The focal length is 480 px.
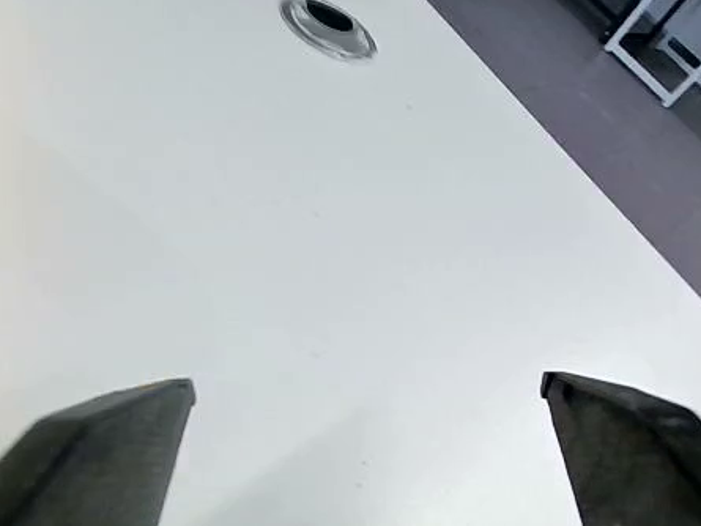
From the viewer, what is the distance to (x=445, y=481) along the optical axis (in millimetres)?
165

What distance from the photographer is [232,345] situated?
169mm

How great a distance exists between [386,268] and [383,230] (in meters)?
0.023

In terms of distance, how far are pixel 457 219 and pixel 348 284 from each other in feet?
0.277

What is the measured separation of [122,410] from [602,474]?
78mm

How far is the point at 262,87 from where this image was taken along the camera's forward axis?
26.2 cm

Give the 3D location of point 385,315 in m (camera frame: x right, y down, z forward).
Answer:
(0.015, 0.023, 0.203)

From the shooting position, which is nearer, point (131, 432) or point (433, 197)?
point (131, 432)

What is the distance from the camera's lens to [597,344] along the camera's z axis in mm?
242

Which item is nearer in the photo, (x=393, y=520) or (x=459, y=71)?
(x=393, y=520)

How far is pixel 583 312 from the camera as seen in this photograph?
0.829 ft

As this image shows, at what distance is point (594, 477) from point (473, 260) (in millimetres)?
175

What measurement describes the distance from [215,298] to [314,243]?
5.3 cm

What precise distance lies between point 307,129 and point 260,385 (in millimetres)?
142

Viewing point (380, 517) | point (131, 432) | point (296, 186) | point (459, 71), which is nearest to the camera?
point (131, 432)

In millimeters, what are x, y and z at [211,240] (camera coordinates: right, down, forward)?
(-54, -8, 194)

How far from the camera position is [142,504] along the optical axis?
79mm

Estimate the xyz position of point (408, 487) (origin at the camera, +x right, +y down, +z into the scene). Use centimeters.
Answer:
(2.0, 7.9, 15.9)

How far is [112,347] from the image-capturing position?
0.153 metres

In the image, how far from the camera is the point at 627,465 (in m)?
0.066

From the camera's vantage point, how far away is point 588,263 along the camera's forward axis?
281mm

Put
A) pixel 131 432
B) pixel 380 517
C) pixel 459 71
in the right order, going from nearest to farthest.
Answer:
pixel 131 432 → pixel 380 517 → pixel 459 71
